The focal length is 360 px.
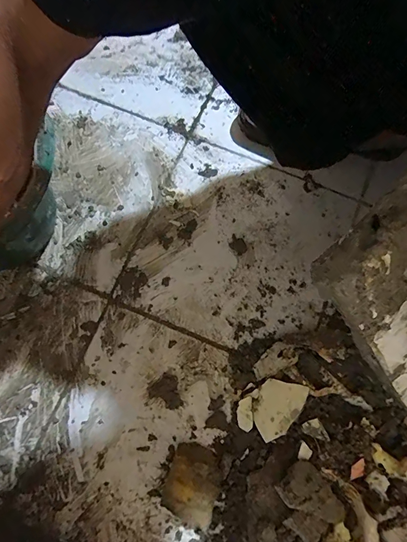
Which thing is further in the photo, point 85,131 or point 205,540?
point 85,131

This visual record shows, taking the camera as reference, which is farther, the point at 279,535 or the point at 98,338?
the point at 98,338

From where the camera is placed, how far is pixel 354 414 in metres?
0.467

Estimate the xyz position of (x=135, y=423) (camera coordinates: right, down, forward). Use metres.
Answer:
(-0.093, 0.208, 0.487)

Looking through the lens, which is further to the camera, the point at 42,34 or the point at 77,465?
the point at 77,465

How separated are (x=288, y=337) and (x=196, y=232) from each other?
0.211 meters

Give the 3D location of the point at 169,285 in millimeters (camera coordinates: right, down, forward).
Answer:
(-51, 22, 535)

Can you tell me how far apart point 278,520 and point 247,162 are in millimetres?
506

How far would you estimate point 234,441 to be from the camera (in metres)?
0.477

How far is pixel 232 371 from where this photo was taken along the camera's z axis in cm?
50.4

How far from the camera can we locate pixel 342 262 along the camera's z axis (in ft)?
0.548

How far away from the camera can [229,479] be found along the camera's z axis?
46.1 cm

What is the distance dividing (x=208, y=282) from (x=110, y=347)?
170 millimetres

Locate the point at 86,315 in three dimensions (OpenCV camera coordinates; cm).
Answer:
(-17.1, 6.6, 52.3)

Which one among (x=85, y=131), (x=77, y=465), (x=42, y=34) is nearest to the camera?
(x=42, y=34)

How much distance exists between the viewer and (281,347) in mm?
493

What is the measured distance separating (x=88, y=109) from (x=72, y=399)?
1.533 ft

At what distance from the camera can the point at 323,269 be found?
0.557 feet

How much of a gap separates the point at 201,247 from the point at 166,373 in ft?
0.639

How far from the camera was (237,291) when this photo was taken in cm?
53.8

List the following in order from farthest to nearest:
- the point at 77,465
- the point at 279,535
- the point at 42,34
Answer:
the point at 77,465 → the point at 279,535 → the point at 42,34

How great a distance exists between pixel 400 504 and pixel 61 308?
501mm

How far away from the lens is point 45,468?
1.541ft
